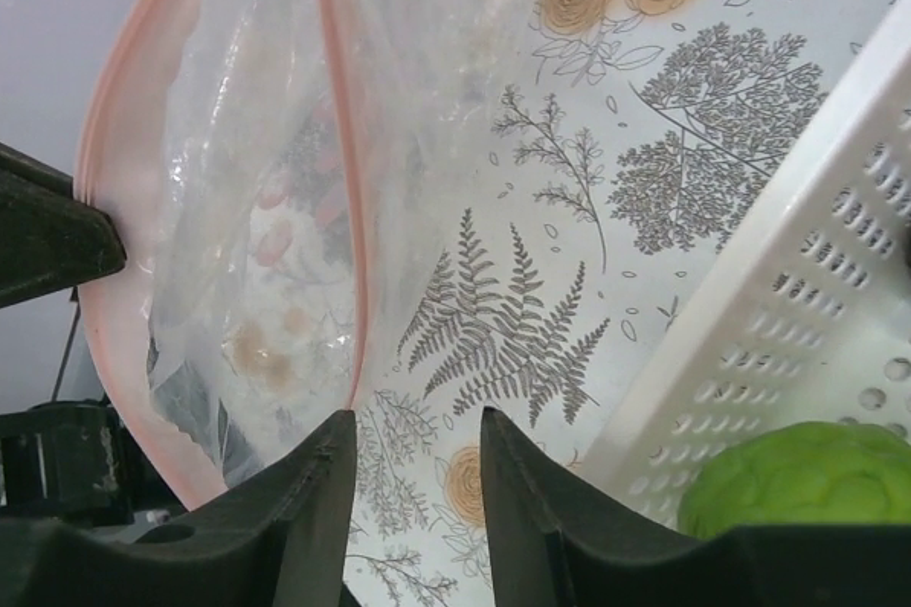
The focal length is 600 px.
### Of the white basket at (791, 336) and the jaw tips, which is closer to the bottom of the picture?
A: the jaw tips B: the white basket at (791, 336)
A

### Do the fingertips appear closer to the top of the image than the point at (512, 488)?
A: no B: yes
B

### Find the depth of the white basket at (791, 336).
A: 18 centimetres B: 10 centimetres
A

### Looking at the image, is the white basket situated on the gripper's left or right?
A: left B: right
B

